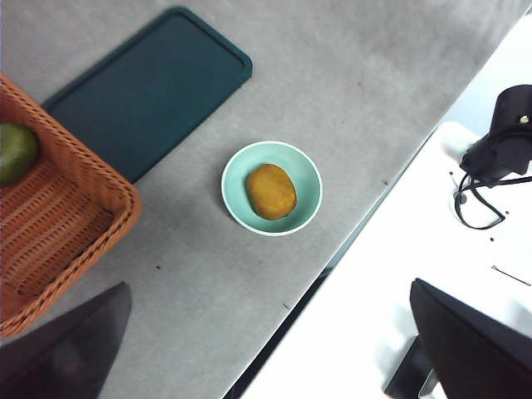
Q1. What are the coordinates, in inches, of the brownish-orange fruit in a camera-centered frame with axes x forward, y right, z up?
A1. (17.9, -0.2, 0.7)

